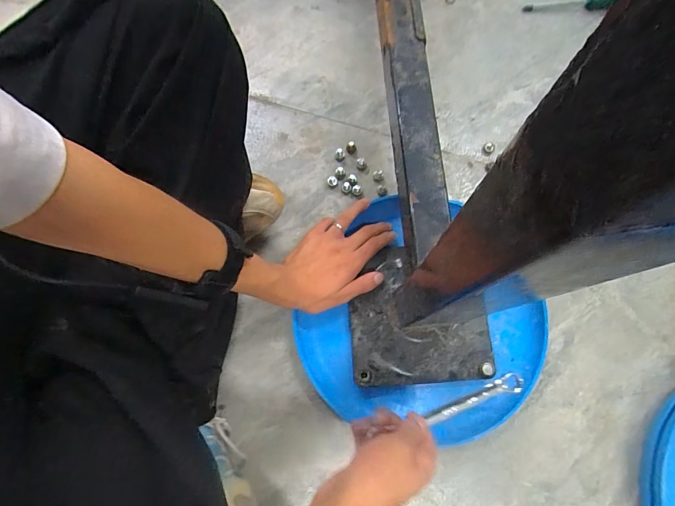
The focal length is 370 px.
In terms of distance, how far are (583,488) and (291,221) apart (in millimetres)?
467

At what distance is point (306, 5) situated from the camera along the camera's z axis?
0.604 meters

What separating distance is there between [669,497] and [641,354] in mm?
149

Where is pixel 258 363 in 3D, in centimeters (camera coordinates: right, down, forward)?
(-9.8, 13.7, 45.5)

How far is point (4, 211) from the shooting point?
0.191m

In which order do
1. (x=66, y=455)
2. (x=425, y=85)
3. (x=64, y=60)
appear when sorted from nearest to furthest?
(x=66, y=455)
(x=64, y=60)
(x=425, y=85)

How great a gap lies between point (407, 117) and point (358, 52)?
0.897ft

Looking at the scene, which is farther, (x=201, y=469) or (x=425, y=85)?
(x=425, y=85)

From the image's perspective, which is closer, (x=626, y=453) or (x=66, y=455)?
(x=66, y=455)

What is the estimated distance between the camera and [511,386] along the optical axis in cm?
38.7

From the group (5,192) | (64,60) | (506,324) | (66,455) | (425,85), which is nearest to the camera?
(5,192)

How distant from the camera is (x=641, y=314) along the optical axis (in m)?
0.460

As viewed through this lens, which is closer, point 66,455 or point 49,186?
point 49,186

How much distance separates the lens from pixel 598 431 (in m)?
0.426

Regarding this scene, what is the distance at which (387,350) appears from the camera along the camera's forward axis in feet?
1.401

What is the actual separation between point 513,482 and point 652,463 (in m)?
0.152

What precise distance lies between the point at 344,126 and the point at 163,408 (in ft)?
1.388

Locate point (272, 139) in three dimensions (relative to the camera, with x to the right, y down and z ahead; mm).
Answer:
(-95, -167, 538)

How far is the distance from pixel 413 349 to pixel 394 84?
0.299 meters

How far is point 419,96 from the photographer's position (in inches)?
15.37

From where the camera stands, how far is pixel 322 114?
54.5 cm

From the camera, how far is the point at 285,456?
1.389 feet

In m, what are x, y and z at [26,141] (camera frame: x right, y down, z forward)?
(-0.155, -0.056, 0.184)
